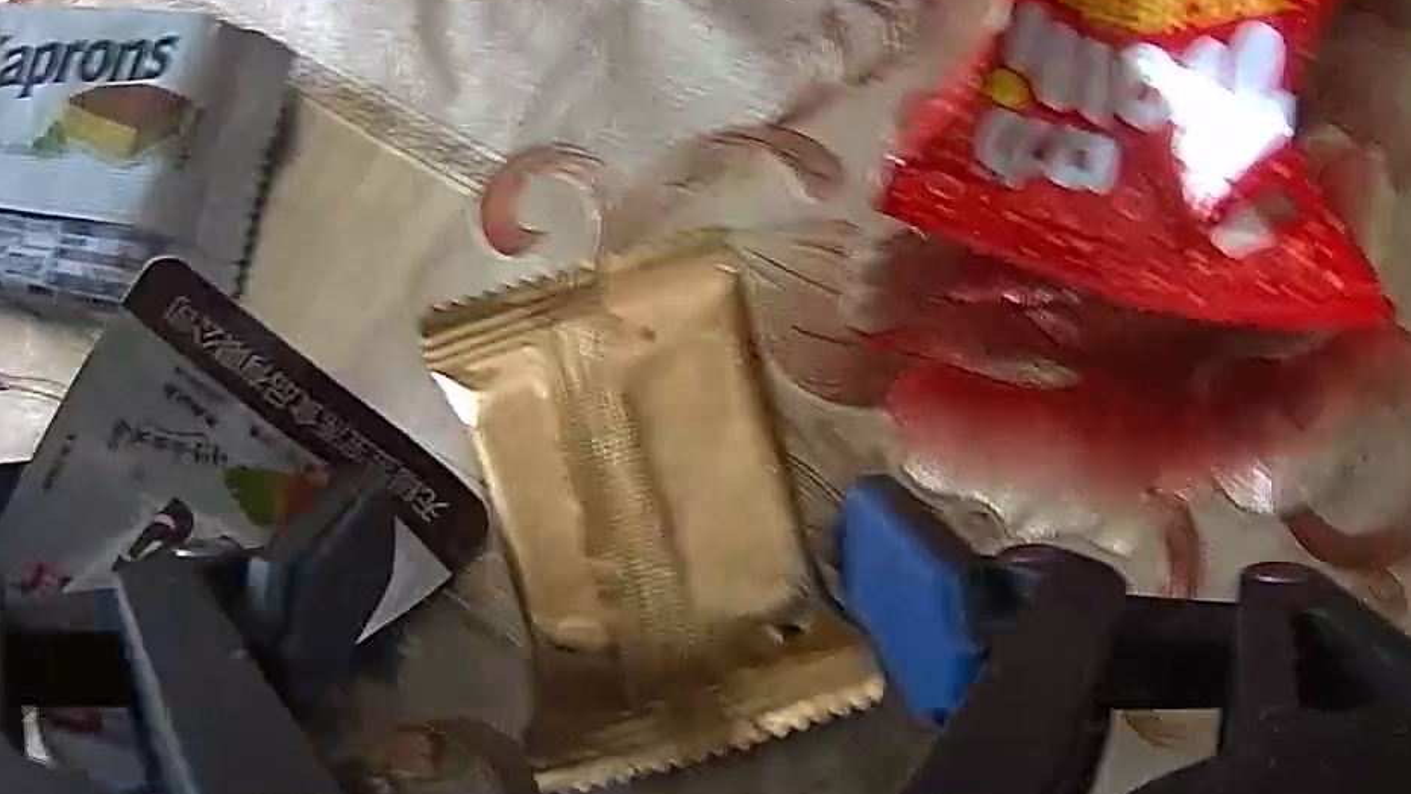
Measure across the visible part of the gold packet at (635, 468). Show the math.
Actual size: about 6.8 cm
Edges: (580, 270), (716, 754)
Apparent size = sqrt((716 - 580)^2 + (754 - 270)^2) = 503 px
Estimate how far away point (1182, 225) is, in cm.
15.4
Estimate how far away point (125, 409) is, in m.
0.162
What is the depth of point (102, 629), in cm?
8.1
